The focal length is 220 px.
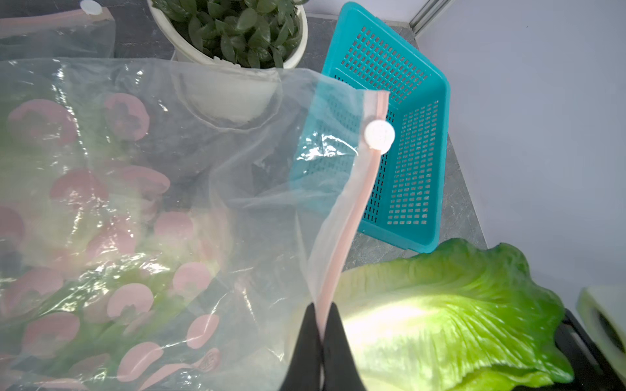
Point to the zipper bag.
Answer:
(169,169)

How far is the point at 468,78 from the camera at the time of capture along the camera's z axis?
57.5cm

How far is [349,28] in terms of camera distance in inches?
15.43

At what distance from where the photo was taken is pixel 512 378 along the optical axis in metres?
0.13

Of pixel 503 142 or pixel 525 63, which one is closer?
pixel 525 63

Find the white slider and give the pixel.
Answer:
(379, 135)

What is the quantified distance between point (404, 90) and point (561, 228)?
0.46m

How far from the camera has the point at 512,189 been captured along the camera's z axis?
546mm

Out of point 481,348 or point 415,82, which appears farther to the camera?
point 415,82

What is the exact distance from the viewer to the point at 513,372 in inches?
5.26

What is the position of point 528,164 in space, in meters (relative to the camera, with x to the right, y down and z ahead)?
(0.497, -0.062, 0.512)

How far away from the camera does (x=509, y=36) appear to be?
49.1 centimetres

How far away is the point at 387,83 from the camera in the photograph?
480mm

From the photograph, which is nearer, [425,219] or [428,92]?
[425,219]

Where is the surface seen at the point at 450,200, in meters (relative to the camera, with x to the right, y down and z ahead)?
(0.339, 0.019, 0.554)

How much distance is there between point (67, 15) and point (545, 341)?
0.45 metres

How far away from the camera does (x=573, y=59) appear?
1.391 ft

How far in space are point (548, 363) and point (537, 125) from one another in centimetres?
55.5

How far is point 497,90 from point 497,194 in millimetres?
243
